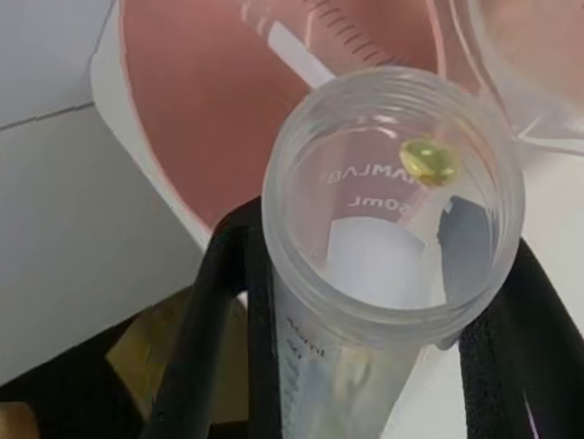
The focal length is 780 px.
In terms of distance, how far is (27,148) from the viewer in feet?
1.586

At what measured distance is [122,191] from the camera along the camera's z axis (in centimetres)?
62.6

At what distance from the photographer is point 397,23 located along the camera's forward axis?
30.6 centimetres

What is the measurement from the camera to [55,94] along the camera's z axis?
1.514 ft

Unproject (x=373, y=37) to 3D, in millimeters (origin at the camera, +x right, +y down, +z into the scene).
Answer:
(31, -68, 296)

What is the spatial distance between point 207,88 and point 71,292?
0.433 meters

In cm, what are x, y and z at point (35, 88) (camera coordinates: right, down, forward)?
(-14.5, -7.4, 44.2)

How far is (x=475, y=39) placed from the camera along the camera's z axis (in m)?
0.187

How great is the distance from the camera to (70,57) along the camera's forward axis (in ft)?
1.449

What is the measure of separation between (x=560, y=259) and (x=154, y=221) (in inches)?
18.84

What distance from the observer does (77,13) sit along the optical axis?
418 mm

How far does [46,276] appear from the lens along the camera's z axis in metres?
0.654

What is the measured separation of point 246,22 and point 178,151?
62mm

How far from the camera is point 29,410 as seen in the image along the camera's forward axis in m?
1.069

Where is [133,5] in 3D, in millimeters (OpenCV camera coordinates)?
(-63, -85, 312)

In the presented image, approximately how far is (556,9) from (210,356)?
0.231 meters

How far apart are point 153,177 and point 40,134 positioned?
0.081 metres
